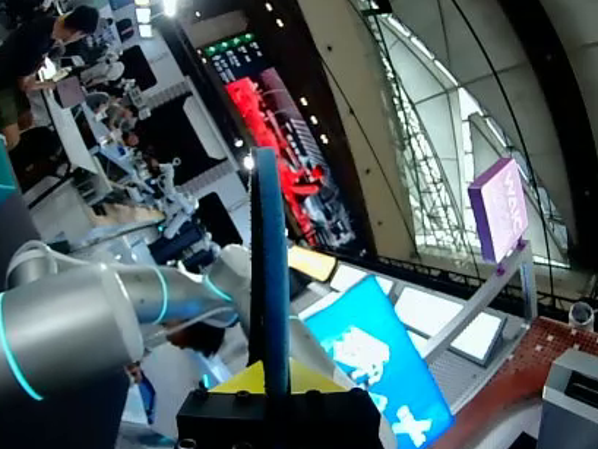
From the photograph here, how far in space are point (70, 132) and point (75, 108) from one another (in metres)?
0.816

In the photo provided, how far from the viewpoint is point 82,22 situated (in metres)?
1.144

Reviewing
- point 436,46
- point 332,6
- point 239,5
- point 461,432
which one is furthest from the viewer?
point 239,5

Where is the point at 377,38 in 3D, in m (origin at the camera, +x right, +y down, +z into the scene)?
(1.640, -3.793, 5.355)

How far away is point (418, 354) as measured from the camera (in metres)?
1.373

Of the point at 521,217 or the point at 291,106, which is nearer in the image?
the point at 521,217

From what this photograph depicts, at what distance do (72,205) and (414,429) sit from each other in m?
2.774

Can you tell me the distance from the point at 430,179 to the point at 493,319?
373.0 centimetres

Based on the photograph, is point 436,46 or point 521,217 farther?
point 436,46

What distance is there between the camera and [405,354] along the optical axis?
1.367 m

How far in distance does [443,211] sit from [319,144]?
3.027 m

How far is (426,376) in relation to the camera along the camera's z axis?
1352mm

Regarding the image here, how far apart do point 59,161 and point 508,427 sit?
368.4cm

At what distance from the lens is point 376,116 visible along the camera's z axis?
5871 mm

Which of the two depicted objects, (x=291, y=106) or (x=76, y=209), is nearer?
(x=76, y=209)

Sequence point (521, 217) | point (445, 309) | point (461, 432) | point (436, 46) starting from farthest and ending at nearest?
1. point (436, 46)
2. point (445, 309)
3. point (521, 217)
4. point (461, 432)

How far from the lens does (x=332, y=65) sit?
17.851ft

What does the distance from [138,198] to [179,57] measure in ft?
13.991

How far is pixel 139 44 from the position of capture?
18.006ft

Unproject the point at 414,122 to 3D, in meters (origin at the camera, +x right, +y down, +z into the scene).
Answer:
(2.322, -2.064, 5.678)

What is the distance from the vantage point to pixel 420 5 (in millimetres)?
4103

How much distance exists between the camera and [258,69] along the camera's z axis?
629.2 centimetres

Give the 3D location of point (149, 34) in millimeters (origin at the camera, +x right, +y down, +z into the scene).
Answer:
(-3331, -4439, 5526)
